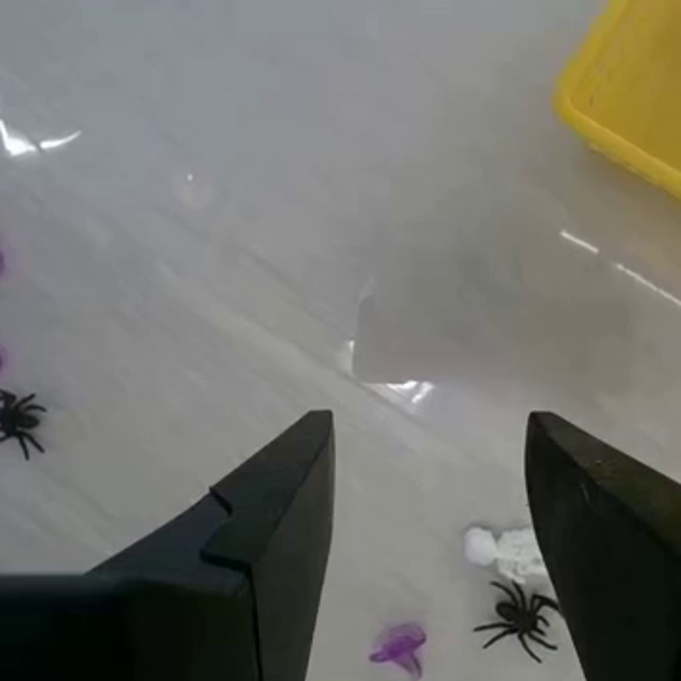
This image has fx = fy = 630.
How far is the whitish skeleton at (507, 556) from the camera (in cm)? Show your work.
Physical size ≈ 1.8 cm
Edges: (507, 530), (507, 578)
Size in the image = 578 − 530 = 48 px
Depth = focal length × physical size / size in the image = 630 × 1.8 / 48 = 23.6 cm
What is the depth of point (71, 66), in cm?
24.1
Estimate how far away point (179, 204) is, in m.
0.241
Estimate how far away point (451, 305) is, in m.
0.230
